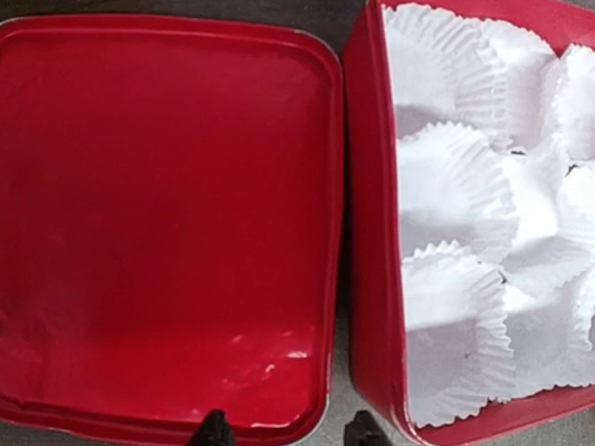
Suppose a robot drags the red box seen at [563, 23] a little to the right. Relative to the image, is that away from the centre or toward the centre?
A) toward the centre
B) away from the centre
B

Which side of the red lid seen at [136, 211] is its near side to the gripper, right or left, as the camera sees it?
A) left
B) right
B

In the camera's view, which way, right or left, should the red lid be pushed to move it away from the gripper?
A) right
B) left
B

